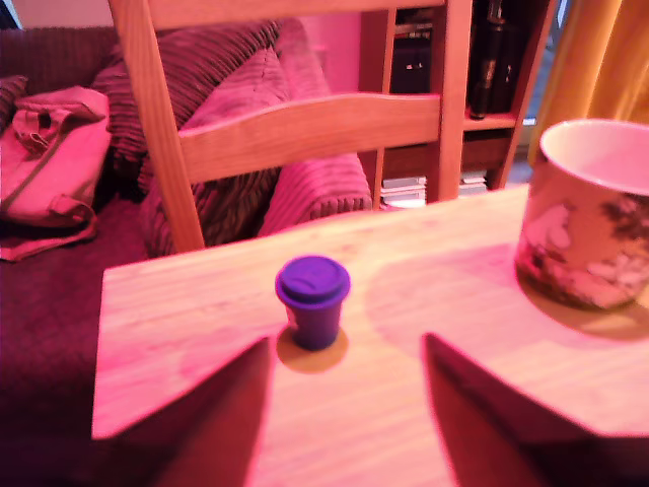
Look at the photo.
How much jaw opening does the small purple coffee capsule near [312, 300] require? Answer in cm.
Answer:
3.1 centimeters.
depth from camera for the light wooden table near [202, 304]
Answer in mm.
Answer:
264 millimeters.
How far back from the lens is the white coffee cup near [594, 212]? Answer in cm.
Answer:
21.8 centimeters.
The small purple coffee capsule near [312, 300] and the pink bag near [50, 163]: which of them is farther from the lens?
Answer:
The pink bag.
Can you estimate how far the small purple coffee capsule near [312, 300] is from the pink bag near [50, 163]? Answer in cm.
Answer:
84.3 centimeters.
